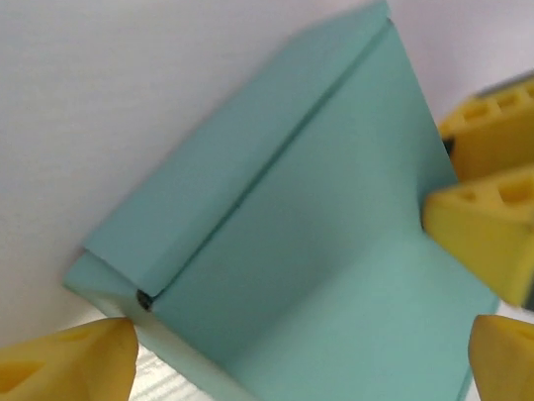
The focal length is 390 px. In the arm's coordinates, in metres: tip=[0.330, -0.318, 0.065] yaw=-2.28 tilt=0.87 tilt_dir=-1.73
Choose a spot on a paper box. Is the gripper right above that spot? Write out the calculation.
Paper box: at (302, 253)
Where the gripper would land: (296, 337)
Offset right in the picture ≈ 0.001 m
Offset up in the picture ≈ 0.021 m
Picture right, in the arm's axes = (cos(yaw), sin(yaw)) = (cos(-2.28), sin(-2.28)) = (-0.651, -0.759)
Picture up, in the arm's axes = (-sin(yaw), cos(yaw)) = (0.759, -0.651)
Move = offset right * picture right + offset up * picture up = 0.001 * (-0.651, -0.759) + 0.021 * (0.759, -0.651) = (0.015, -0.014) m
Goal = tip + move = (0.330, -0.318) + (0.015, -0.014) = (0.345, -0.332) m
Length of the move = sqrt(0.015^2 + (-0.014)^2) = 0.021 m
Lined up (within 0.02 m)? 0.021 >= 0.02, so no
